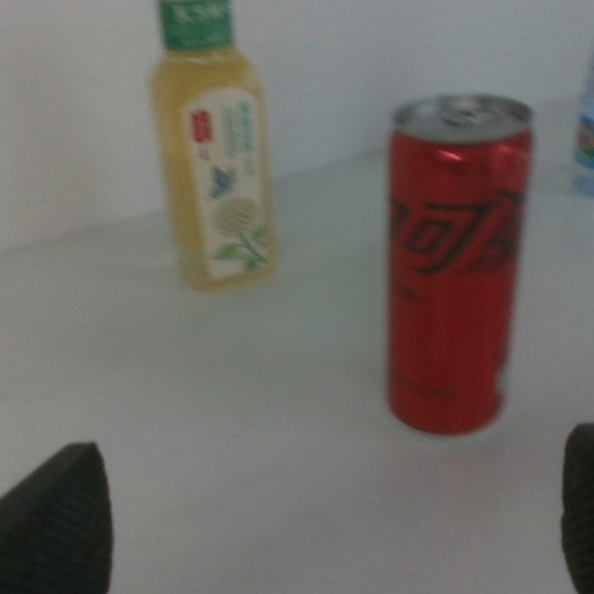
Supposing the image were spun a quarter turn four times, would the red can near x=461, y=141 lie to the right or left of the yellow bottle near x=208, y=106?
right
If the red can near x=461, y=141 were nudged slightly to the right from the camera's view, would the red can near x=461, y=141 and the yellow bottle near x=208, y=106 end up further apart or closer together?
further apart
